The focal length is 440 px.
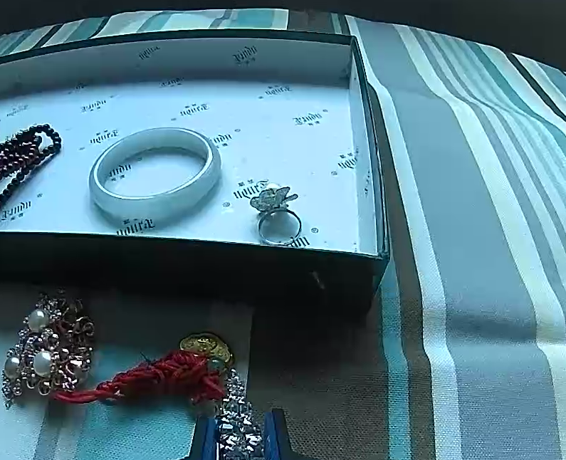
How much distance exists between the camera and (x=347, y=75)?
0.986ft

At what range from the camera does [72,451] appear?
124 mm

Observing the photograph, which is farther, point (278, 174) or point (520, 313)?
point (278, 174)

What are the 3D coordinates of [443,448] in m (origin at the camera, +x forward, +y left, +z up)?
(0.130, -0.057, -0.072)

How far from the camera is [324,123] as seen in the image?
26.3 centimetres

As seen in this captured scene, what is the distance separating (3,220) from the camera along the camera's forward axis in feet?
0.664

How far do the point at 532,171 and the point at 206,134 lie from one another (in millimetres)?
206

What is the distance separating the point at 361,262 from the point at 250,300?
0.047 meters

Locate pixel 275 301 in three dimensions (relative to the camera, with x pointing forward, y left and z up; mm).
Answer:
(163, 3, -27)

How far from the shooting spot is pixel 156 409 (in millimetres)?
138

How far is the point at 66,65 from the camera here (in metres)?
0.305

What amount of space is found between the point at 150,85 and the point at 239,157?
0.119 m

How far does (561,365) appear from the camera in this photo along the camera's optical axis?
0.153 meters

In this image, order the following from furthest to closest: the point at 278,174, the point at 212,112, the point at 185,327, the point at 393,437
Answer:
the point at 212,112 → the point at 278,174 → the point at 185,327 → the point at 393,437

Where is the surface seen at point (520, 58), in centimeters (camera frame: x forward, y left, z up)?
(46.2, -29.7, 22.9)

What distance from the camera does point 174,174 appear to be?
225 millimetres

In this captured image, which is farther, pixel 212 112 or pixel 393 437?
pixel 212 112

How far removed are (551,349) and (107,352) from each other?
0.186m

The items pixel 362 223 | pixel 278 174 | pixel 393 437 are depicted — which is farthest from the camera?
pixel 278 174

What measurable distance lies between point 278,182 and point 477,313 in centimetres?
11.4

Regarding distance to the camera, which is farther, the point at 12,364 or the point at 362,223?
the point at 362,223

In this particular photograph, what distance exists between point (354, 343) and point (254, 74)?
0.221 m

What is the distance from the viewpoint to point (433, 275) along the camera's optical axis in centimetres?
18.3
